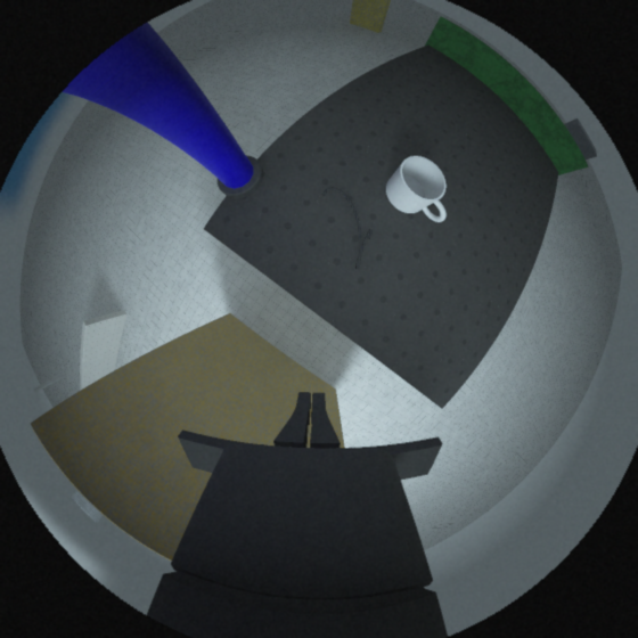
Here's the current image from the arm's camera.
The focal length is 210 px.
Could you estimate how far the mug @ (x=419, y=182) is from the camera?

roughly 32.5 cm

Distance, the mug @ (x=419, y=182) to point (x=218, y=229)?

roughly 40.1 cm

Which one's nearer, point (x=546, y=327) or point (x=170, y=480)?

point (x=170, y=480)

Distance of point (x=170, y=480) relative to point (x=327, y=222)?

roughly 54.0 cm

is point (x=327, y=222) behind point (x=546, y=401) depth-wise
Answer yes or no.

no

How far into the scene is point (x=218, y=229), counting from the camera?

roughly 35.0 cm

